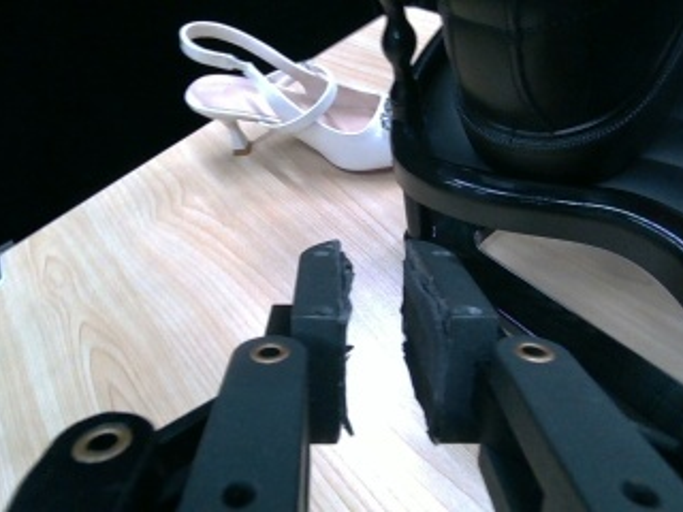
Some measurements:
> So how far is the black rack seen at (x=577, y=201) from the black shoe seen at (x=545, y=86)?
5.3 centimeters
> Not the pixel distance, the real one: how far is the surface at (x=615, y=197) from the surface at (x=425, y=318)?
12.8 centimeters
> Say which is more distant from the camera: the black shoe seen at (x=545, y=86) or the black rack seen at (x=577, y=201).
The black rack
> how far away is the surface at (x=184, y=395) from the camera in this shot
28.9 centimeters
> I need to know which of the surface at (x=425, y=318) and the surface at (x=615, y=197) is farther from the camera.
The surface at (x=615, y=197)
> I want to know how far the surface at (x=395, y=397) is from the camera.
26.0 centimeters
> How far apart are the surface at (x=184, y=395) and the surface at (x=163, y=188) in real space, point to point?
21.5 centimeters
